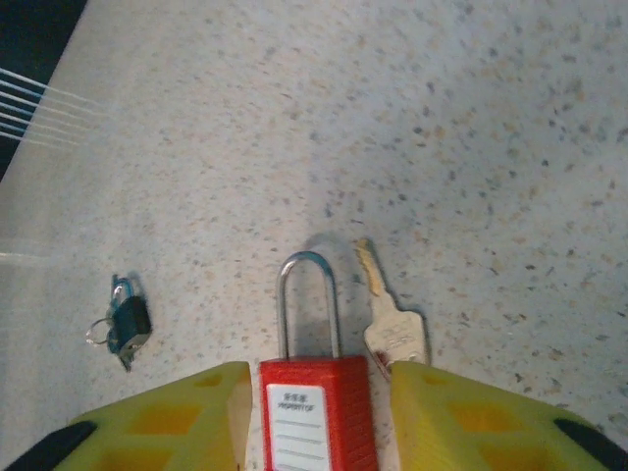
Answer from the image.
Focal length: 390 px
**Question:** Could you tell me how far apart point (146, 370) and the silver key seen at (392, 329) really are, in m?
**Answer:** 0.182 meters

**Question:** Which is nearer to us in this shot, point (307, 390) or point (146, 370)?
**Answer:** Point (307, 390)

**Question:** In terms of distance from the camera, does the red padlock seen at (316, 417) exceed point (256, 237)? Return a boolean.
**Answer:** False

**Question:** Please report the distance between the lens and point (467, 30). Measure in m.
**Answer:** 0.130 meters

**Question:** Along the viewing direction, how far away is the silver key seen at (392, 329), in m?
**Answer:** 0.134 meters

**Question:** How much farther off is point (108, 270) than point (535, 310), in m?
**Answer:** 0.192 meters

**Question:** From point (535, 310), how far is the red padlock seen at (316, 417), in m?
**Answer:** 0.076 meters

